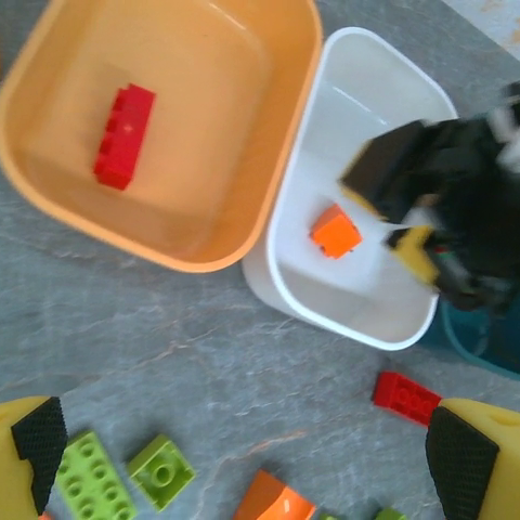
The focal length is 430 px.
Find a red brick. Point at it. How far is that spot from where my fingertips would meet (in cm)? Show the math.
Where the fingertips would meet: at (246, 418), depth ≈ 9.4 cm
Red brick: at (124, 135), depth ≈ 27.3 cm
Forward = object depth − fingertip depth = 27.3 − 9.4 = 17.9 cm
Right of the fingertips ≈ -7.6 cm
Down from the fingertips ≈ -11.5 cm
Straight-line distance = √(forward² + right² + down²) = √(17.9² + (-7.6)² + (-11.5)²) = 22.6 cm
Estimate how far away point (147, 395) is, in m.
0.295
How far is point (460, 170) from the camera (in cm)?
21.1
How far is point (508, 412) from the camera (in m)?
0.082
